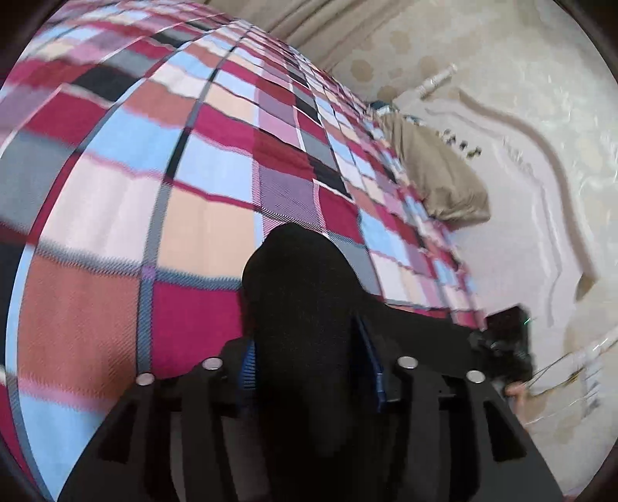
Weighing the black pants at pixel (301, 286) against the tan pillow at pixel (437, 170) for camera distance, the nearer is the black pants.
From the spot at (193, 349) to the plaid bedspread at pixel (155, 193) it is 88 mm.
For the spot at (315, 449) versus the spot at (193, 349), closer to the camera is the spot at (315, 449).
The plaid bedspread at pixel (155, 193) appears at a camera distance of 112 mm.
The distance from the camera to the spot at (343, 62) is 1083 mm.
The spot at (380, 72) is at a depth of 1101 mm.
Seen from the camera, the spot at (112, 201) lies at a depth of 90 mm.
The estimated depth of the spot at (143, 262) from the camera is 94 mm.
